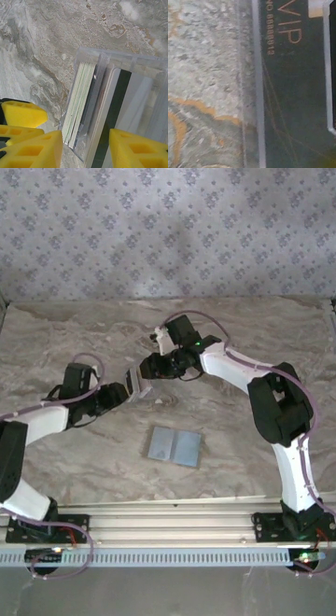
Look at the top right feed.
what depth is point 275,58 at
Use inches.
approximately 5.0 inches
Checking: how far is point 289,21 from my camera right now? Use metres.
approximately 0.122 metres
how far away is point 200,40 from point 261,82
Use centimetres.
approximately 3.2 centimetres
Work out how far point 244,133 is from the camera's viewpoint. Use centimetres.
approximately 13.0 centimetres
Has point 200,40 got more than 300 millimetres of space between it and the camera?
no
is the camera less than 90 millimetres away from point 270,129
no
